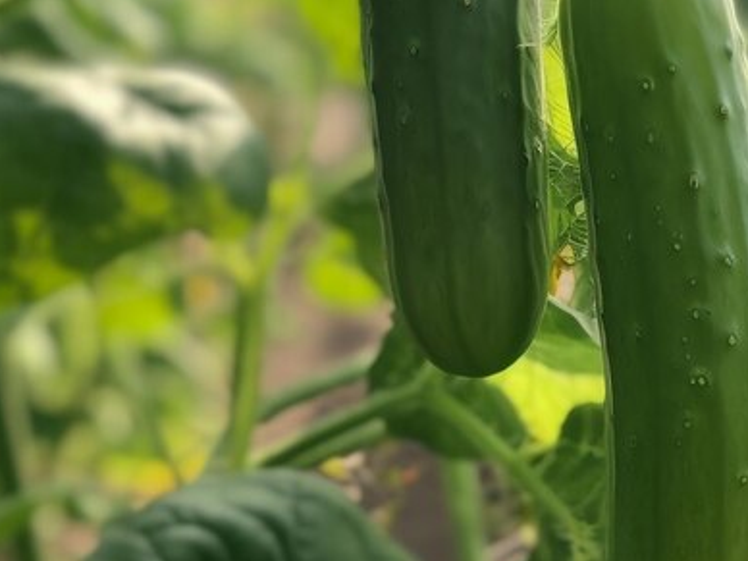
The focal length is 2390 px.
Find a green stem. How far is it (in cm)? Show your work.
Location: (245, 371)
Endpoints: (234, 469), (257, 268)
Span in pixels = sqrt((257 - 234)^2 + (469 - 268)^2) = 202 px
Real span: about 5.5 cm
Depth = focal length * real span / span in pixels = 2390 * 5.5 / 202 = 65.1 cm
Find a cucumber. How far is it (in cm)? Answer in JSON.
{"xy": [681, 286], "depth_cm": 46.6}
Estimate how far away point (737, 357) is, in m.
0.47
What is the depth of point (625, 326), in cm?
46.9
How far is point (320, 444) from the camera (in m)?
0.63
